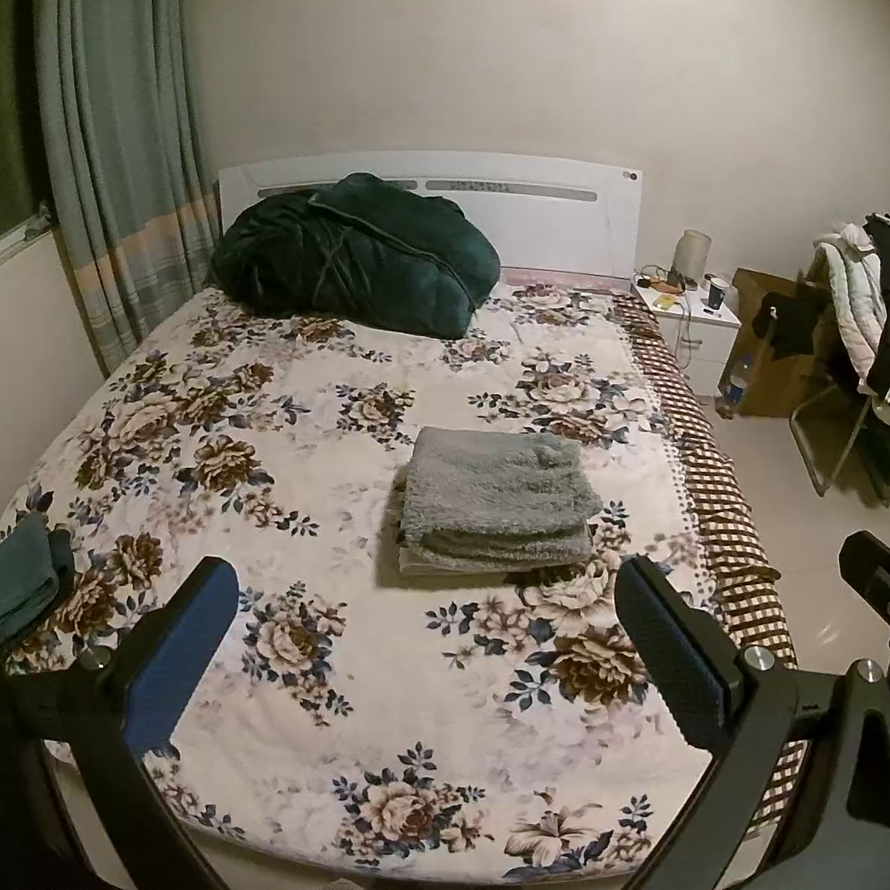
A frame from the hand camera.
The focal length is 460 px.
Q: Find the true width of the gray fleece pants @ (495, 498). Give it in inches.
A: 12.0 inches
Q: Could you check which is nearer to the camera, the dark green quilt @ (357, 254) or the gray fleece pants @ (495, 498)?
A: The gray fleece pants
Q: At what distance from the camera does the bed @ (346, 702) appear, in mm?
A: 573 millimeters
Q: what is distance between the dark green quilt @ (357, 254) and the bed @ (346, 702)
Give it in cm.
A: 117.7 centimeters
